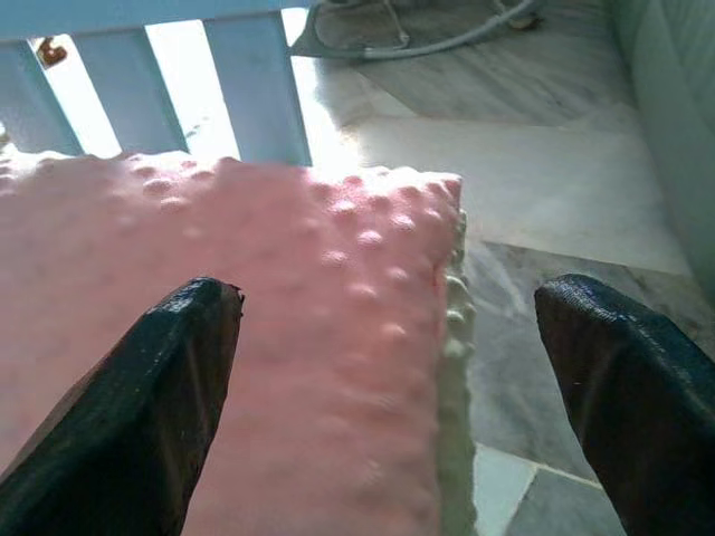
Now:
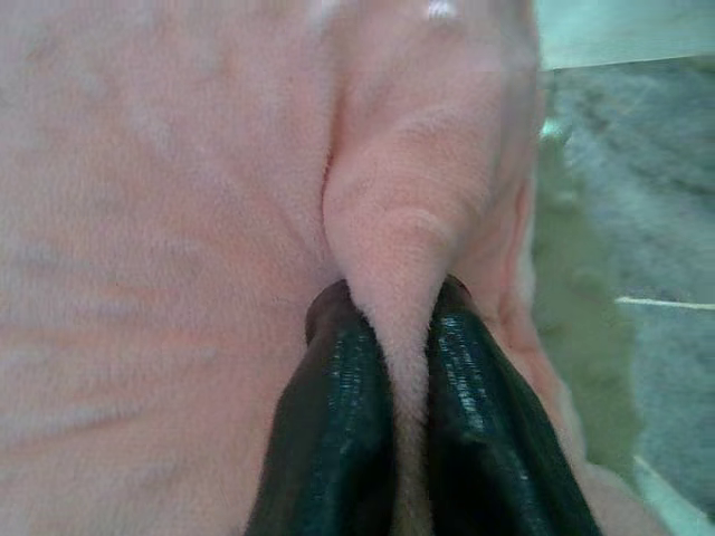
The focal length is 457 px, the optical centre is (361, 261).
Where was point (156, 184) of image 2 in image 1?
hidden
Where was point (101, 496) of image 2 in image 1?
out of view
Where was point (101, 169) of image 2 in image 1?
hidden
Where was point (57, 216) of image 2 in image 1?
hidden
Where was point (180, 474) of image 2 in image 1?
out of view
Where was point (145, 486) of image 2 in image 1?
out of view
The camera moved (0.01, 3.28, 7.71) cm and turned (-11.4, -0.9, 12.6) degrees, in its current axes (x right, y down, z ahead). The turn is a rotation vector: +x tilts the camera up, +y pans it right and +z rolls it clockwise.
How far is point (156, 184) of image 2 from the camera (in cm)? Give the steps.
In image 1: hidden, so can't triangulate
Depth: about 10.7 cm
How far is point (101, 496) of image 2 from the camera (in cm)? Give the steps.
In image 1: out of view, so can't triangulate
Depth: about 8.9 cm
